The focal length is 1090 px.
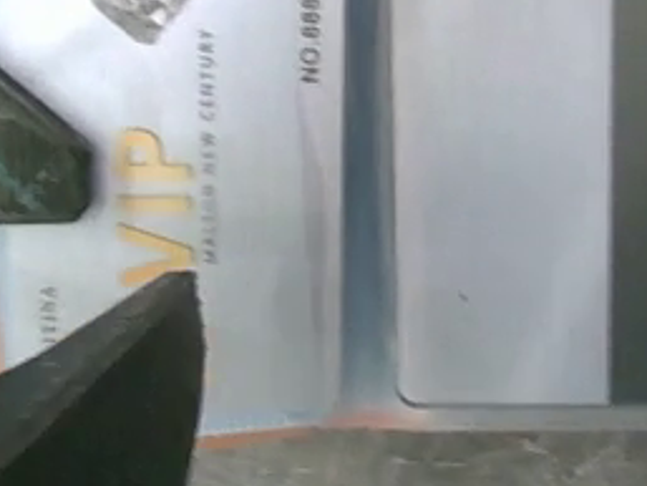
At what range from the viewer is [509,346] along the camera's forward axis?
18.2cm

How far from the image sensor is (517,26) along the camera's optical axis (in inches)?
6.65

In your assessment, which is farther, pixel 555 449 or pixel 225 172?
pixel 555 449

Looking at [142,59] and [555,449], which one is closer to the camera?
[142,59]

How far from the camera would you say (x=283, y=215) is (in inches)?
7.05

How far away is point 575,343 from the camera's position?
180 millimetres

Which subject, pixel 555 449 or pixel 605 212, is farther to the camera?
pixel 555 449

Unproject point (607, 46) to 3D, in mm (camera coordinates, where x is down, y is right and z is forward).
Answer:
(-31, 45, 168)

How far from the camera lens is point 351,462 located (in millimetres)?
273

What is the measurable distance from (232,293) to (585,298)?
0.058 m

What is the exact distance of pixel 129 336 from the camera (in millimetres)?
119

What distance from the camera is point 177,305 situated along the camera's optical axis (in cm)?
13.4

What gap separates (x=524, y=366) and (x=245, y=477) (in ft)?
0.398

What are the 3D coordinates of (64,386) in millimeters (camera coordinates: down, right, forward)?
(13, -23, 105)

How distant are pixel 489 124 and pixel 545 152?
0.40 inches

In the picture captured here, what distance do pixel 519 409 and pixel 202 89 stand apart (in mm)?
75

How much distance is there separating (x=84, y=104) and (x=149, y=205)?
0.019 metres

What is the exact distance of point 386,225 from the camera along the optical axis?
181mm

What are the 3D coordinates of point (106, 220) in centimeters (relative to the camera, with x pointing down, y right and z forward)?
(-0.4, -3.4, 18.1)

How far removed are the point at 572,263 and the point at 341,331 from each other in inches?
1.60

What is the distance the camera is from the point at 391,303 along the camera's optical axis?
7.30 inches
